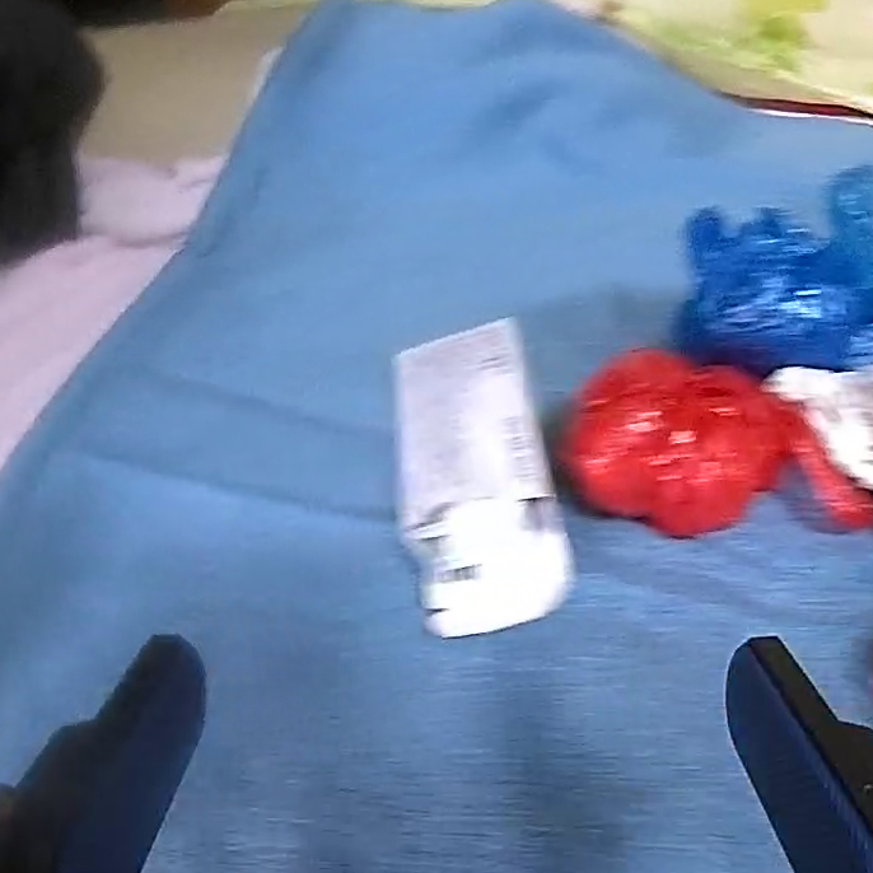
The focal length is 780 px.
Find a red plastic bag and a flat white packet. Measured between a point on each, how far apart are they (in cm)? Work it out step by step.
Red plastic bag: at (664, 444), depth ≈ 23.4 cm
Flat white packet: at (481, 476), depth ≈ 23.4 cm
Difference in the image plane ≈ 5.7 cm
Depth difference = 23.4 - 23.4 = 0.0 cm
Straight-line distance = sqrt(difference in the image plane^2 + depth difference^2) = sqrt(5.7^2 + 0.0^2) = 5.7 cm
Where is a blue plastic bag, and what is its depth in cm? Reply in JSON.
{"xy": [804, 272], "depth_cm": 26.3}
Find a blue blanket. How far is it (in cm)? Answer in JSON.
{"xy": [334, 839], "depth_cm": 18.2}
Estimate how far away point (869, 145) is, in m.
0.531
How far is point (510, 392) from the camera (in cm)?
26.1
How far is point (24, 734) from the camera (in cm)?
20.2
